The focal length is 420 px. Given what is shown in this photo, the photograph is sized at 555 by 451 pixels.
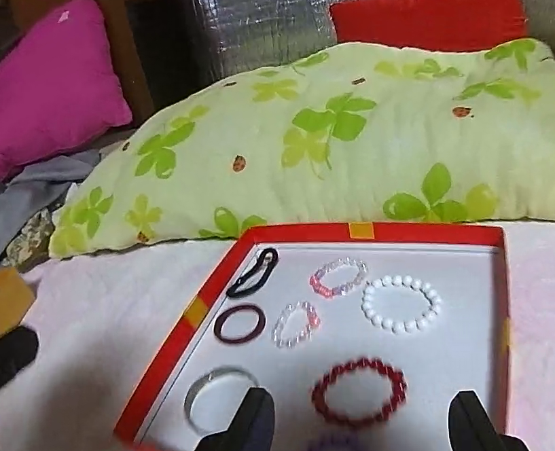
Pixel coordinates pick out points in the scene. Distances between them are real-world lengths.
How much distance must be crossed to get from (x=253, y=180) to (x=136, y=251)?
213 millimetres

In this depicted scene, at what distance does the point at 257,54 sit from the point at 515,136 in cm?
79.0

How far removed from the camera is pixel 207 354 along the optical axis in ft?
1.145

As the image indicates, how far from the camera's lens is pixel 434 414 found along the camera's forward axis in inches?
9.41

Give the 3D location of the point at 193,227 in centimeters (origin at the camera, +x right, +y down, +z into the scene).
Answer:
(-10.5, 0.0, 51.4)

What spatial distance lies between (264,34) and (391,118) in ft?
2.213

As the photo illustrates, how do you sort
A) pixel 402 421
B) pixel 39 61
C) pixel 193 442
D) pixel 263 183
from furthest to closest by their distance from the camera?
pixel 39 61 > pixel 263 183 > pixel 193 442 > pixel 402 421

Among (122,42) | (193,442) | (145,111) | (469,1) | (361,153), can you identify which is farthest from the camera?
(145,111)

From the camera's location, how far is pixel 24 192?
0.711m

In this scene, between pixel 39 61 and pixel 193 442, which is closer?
pixel 193 442

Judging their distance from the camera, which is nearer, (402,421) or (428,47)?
(402,421)

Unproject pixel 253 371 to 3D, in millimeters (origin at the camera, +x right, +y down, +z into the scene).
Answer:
(-21, 115, 317)

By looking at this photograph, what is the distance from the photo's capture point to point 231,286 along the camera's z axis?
1.362 ft

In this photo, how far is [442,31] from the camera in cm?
75.4

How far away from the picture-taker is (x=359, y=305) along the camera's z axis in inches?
13.56

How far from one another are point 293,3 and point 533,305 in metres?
0.880

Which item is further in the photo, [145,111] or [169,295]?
[145,111]

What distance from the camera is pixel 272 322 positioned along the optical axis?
1.177 feet

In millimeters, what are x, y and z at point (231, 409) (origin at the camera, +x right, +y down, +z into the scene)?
(-38, 136, 292)

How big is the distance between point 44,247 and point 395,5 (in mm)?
820

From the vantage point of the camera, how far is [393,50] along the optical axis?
0.625 m

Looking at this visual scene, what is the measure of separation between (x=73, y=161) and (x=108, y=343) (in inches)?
20.61

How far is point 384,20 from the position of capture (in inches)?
31.57
